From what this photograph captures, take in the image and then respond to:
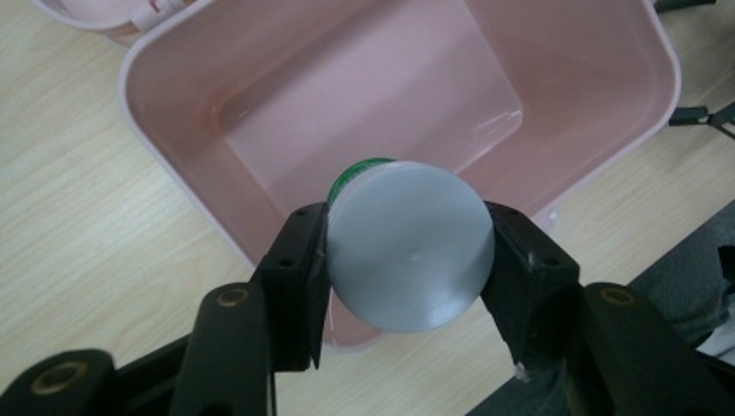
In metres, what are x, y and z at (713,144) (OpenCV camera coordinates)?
(0.311, -0.057, 0.337)

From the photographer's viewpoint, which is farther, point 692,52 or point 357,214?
point 692,52

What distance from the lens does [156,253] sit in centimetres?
27.3

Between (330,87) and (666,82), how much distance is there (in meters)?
0.197

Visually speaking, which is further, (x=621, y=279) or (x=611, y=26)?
(x=621, y=279)

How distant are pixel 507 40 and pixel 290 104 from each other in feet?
0.535

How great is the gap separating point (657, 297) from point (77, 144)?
570 mm

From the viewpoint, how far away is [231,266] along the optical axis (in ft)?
0.929

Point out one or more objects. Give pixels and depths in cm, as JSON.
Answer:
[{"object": "box", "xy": [175, 122], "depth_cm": 18.7}, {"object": "small jar", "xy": [408, 248], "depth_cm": 8.7}]

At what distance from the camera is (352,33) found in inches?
10.61

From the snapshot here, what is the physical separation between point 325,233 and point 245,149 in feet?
0.657

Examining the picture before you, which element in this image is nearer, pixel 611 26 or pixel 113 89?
pixel 611 26

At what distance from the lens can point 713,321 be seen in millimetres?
421

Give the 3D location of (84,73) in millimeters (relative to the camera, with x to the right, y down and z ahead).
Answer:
(-188, -89, 247)

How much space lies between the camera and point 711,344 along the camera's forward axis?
416 millimetres

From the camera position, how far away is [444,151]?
295 mm

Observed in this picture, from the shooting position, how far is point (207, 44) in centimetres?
17.5

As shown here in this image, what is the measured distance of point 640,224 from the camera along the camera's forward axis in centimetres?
33.7
